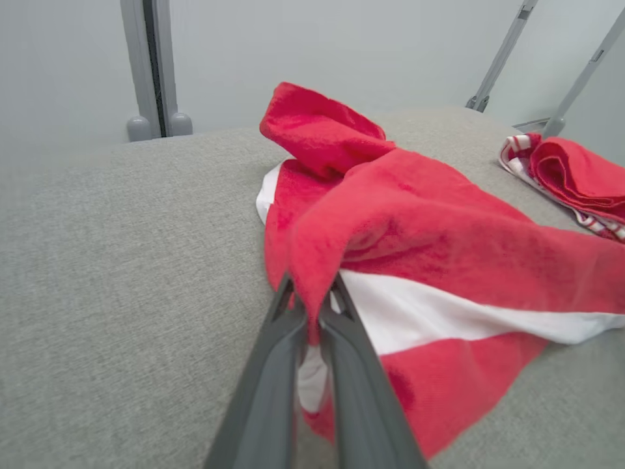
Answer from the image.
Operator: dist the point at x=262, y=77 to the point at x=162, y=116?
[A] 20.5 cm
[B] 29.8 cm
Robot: [A]
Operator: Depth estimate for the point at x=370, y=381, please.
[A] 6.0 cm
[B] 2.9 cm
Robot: [A]
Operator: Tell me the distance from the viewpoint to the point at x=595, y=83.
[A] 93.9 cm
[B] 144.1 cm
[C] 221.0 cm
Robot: [A]
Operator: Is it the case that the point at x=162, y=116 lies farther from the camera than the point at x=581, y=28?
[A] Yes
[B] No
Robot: [B]
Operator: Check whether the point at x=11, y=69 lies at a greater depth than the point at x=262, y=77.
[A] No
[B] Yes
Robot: [A]
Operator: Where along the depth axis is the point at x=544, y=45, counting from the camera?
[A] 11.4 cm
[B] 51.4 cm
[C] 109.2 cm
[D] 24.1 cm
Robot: [C]
